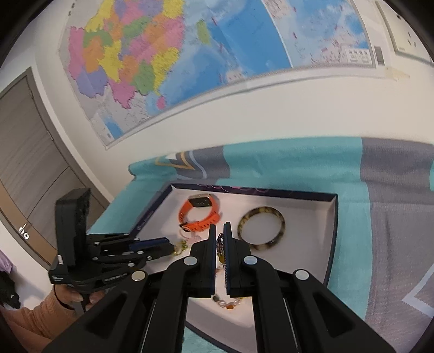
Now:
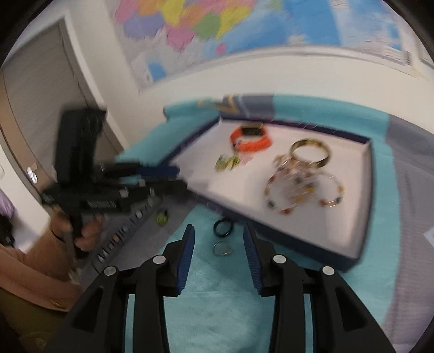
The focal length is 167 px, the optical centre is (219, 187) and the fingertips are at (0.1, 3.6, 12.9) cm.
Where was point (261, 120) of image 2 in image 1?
[208, 188]
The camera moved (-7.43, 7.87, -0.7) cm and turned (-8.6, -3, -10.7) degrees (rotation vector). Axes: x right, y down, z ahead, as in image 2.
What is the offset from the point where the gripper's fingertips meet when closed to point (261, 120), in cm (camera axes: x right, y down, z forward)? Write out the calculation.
In image 1: (208, 188)
Lens distortion: too large to triangulate
Depth ≈ 27.5 cm
Right of the camera ≈ 7.6 cm
Down from the camera ≈ -11.9 cm
Offset = (right, down, depth) − fingertips = (7.6, -11.9, 27.5) − (0.1, 3.6, 12.9) = (7.5, -15.5, 14.6) cm
Between the fingers? no
